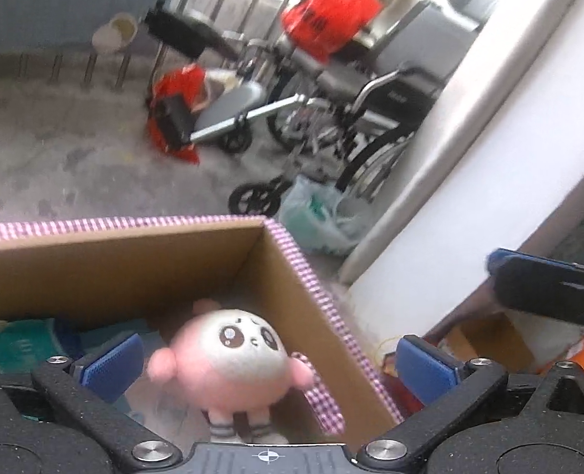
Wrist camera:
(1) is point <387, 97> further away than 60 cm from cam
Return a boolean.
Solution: True
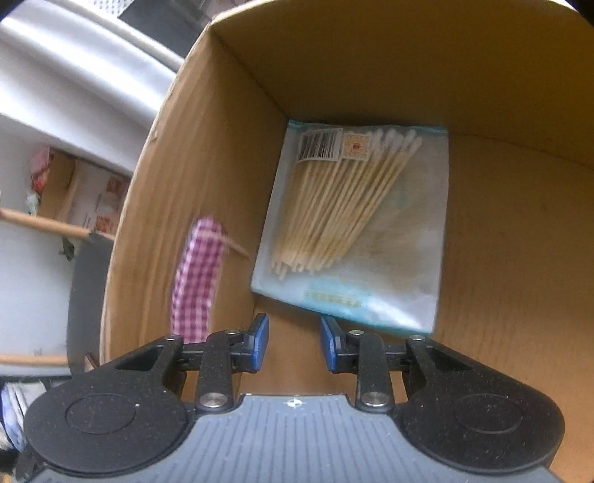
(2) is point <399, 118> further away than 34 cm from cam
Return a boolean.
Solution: False
